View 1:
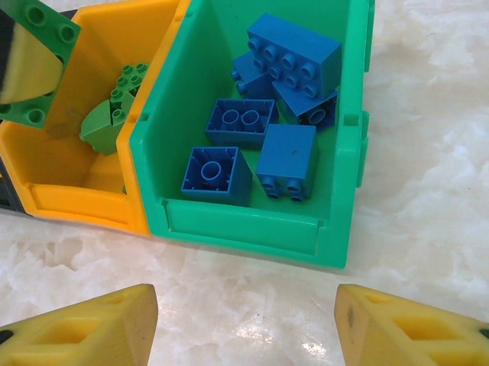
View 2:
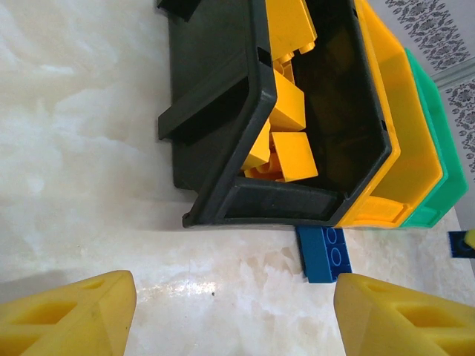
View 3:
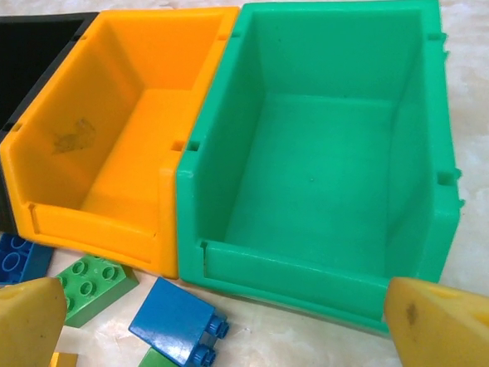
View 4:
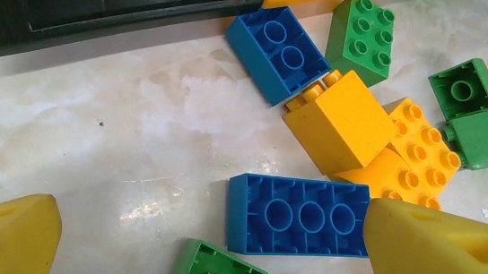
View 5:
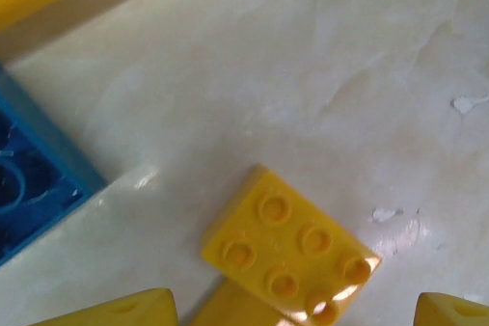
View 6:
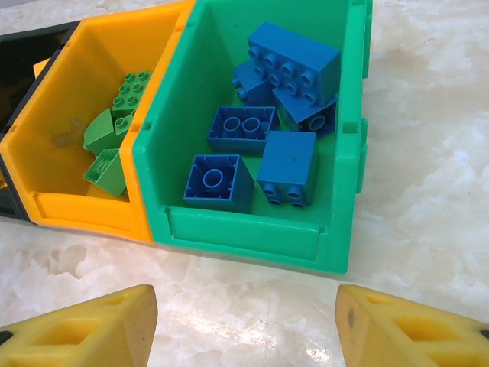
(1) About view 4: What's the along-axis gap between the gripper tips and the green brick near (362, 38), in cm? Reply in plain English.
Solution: For the fingertips to be even with the green brick near (362, 38), the arm must advance 12.8 cm.
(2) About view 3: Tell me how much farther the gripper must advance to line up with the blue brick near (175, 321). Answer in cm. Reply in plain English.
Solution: Projected onto the approach axis, the distance from the fingertips to the blue brick near (175, 321) comes to 5.1 cm.
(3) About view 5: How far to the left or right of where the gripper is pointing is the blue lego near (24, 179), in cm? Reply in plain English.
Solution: The TCP must translate sideways to align with the blue lego near (24, 179), by 6.7 cm to the left.
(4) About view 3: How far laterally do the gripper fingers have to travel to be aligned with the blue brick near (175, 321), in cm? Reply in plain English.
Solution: The arm's lateral step to align the jaws with the blue brick near (175, 321) is 2.6 cm to the left.
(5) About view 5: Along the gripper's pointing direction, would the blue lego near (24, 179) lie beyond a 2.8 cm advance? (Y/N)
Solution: N.
